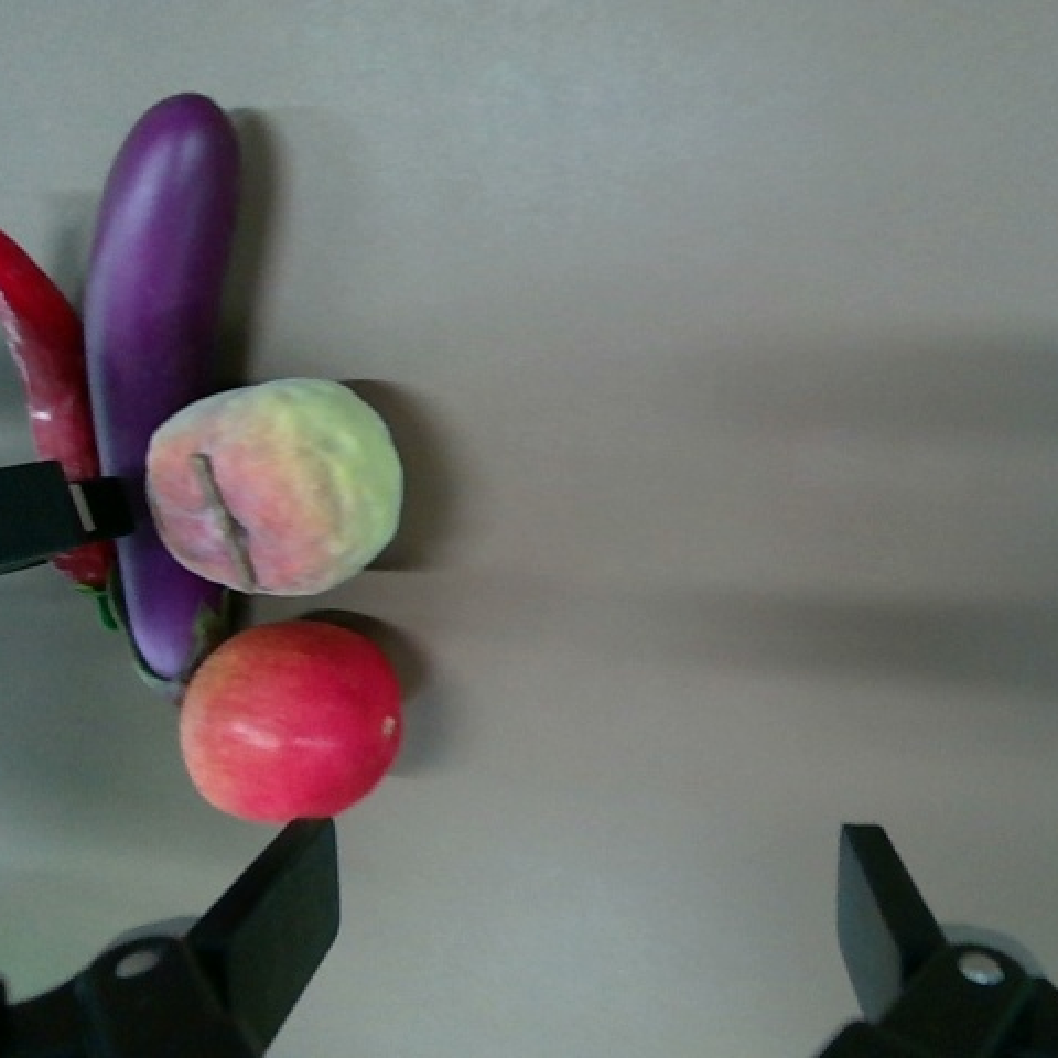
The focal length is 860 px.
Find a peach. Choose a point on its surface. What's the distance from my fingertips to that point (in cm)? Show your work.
Where the fingertips would meet: pixel (595, 843), depth ≈ 16.4 cm
Peach: pixel (272, 474), depth ≈ 25.9 cm
Forward = object depth − fingertip depth = 25.9 − 16.4 = 9.5 cm
Right of the fingertips ≈ -10.5 cm
Down from the fingertips ≈ -7.7 cm
Distance = √(forward² + right² + down²) = √(9.5² + (-10.5)² + (-7.7)²) = 16.1 cm
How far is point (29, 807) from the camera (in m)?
0.433
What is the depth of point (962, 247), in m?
0.261
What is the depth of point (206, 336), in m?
0.302
